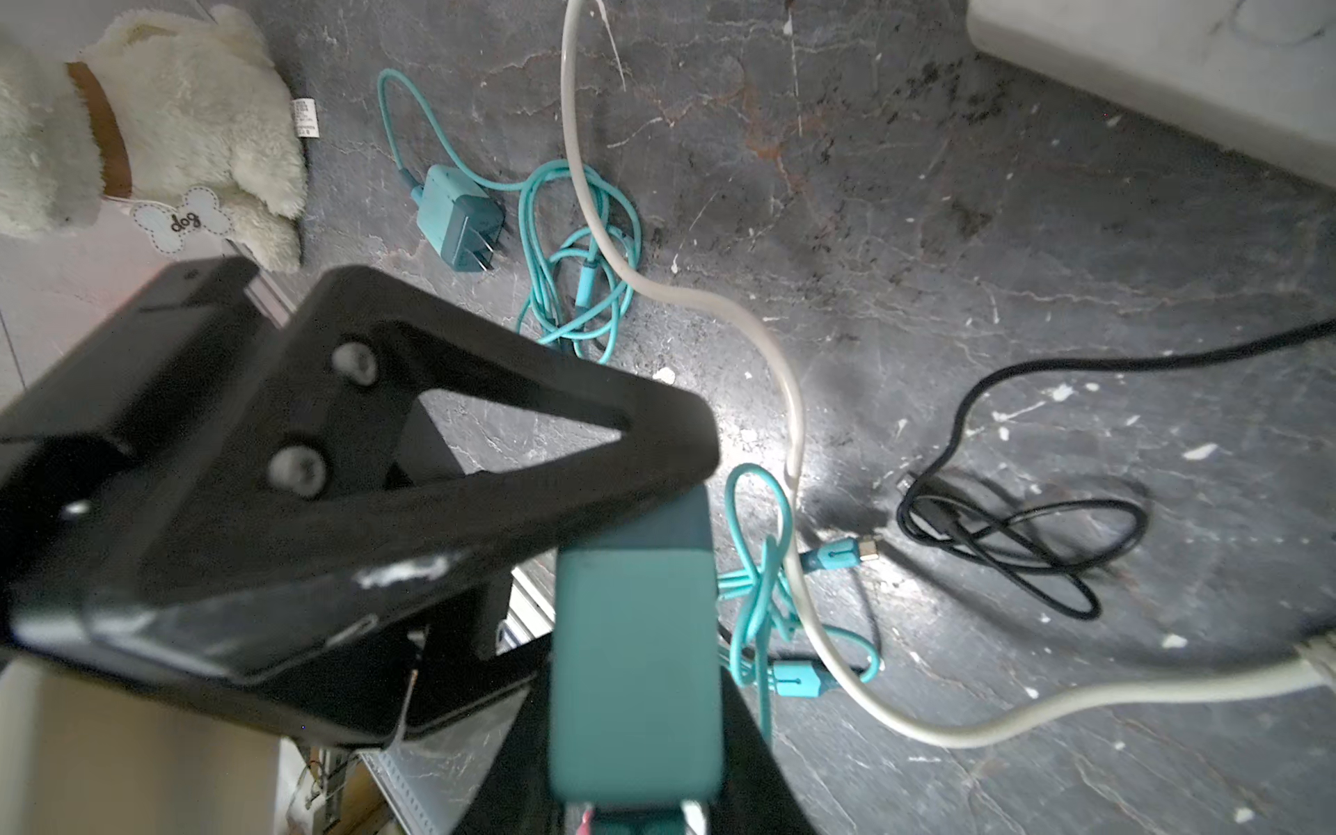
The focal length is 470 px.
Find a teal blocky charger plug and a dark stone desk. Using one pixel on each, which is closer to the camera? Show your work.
Teal blocky charger plug: pixel (635, 651), depth ≈ 7.6 cm
Dark stone desk: pixel (1013, 216), depth ≈ 15.3 cm
Comparison: 7.6 < 15.3
Closer to the camera: teal blocky charger plug
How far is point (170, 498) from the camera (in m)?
0.060
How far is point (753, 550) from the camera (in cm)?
23.9
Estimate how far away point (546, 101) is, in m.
0.247
